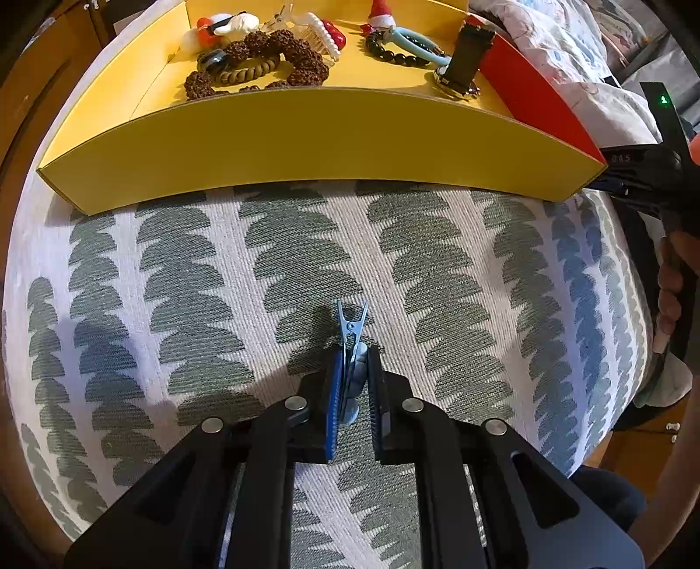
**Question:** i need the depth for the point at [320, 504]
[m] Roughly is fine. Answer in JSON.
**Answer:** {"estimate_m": 0.10}

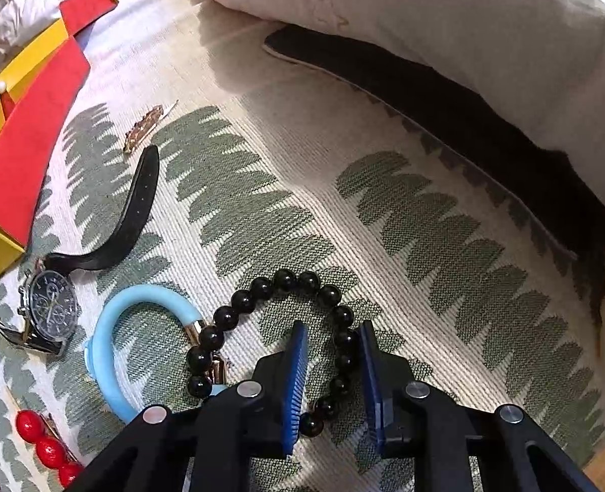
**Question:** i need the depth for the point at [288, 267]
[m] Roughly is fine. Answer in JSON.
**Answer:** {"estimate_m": 0.13}

